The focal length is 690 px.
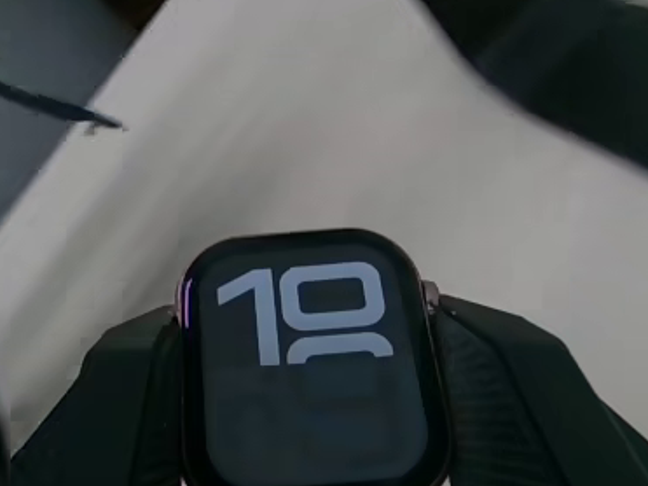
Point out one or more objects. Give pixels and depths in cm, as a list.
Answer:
- watch (313, 376): 8.7 cm

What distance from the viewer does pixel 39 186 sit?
613mm

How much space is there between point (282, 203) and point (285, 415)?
10.06 inches

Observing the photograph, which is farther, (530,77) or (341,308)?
(530,77)

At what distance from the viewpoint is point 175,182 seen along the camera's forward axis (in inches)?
16.93

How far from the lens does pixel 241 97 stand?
1.465 ft

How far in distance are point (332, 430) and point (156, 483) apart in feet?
0.075

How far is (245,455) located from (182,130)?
0.417m

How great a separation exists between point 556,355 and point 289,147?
0.978 feet

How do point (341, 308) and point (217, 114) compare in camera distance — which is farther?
point (217, 114)

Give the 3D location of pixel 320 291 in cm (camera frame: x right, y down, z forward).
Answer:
(-0.1, 0.7, 9.5)

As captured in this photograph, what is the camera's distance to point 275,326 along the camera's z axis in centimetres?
9.1

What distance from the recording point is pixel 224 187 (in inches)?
15.18

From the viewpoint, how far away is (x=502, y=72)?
0.279 m

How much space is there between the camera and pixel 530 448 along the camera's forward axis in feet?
0.225

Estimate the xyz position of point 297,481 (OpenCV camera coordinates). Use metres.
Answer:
(-0.003, 0.028, 0.080)

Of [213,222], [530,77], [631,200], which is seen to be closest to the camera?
[631,200]

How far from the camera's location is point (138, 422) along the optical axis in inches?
2.71
